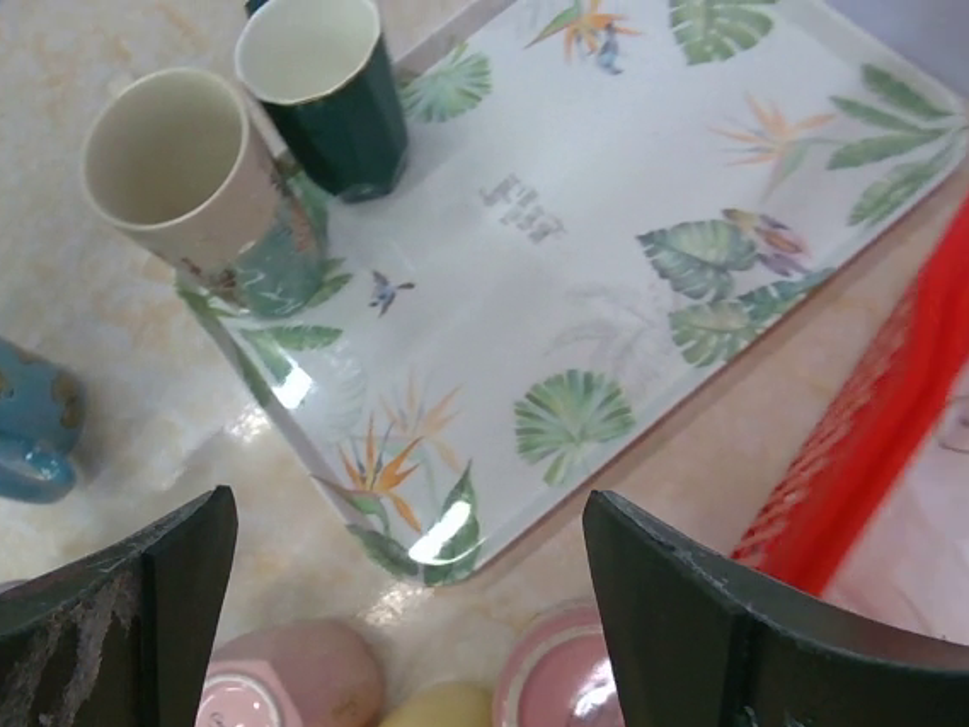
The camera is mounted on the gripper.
- If you faced the camera, which of your ears, left or right, would be nearer to the pink mug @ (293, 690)?
= right
- Which half of the picture (left or right) would you mask so that the pink mug stays visible?
= right
